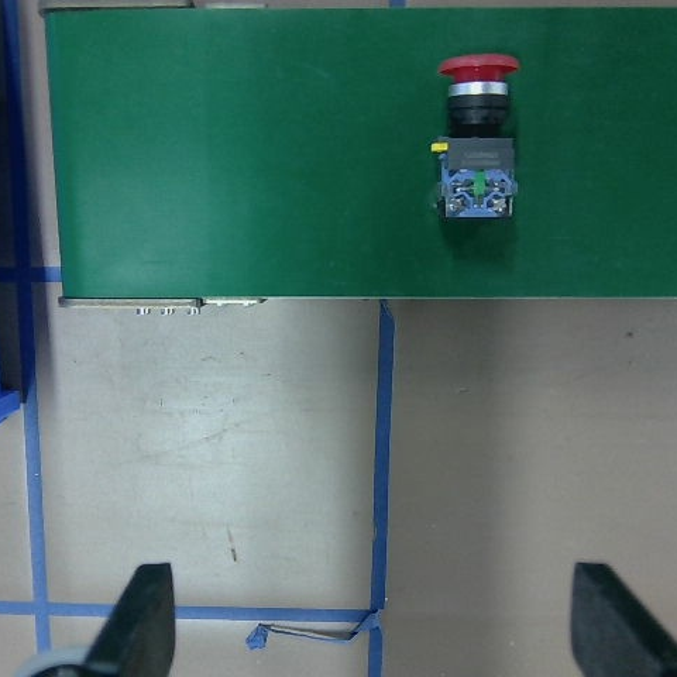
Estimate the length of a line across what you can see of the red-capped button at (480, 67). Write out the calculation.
True size ~ 3.9 cm
Opposite edges: (439, 69), (518, 66)
Size in pixels = sqrt((518 - 439)**2 + (69 - 66)**2) = 79 px
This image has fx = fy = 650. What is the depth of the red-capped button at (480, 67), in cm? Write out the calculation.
Depth = focal length * true size / size in pixels = 650 * 3.9 / 79 = 32.1 cm
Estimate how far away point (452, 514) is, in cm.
45.1
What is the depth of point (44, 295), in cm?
43.1
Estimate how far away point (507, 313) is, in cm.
43.0
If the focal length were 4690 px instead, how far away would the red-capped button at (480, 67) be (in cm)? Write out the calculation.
Depth = focal length * true size / size in pixels = 4690 * 3.9 / 79 = 231.5 cm
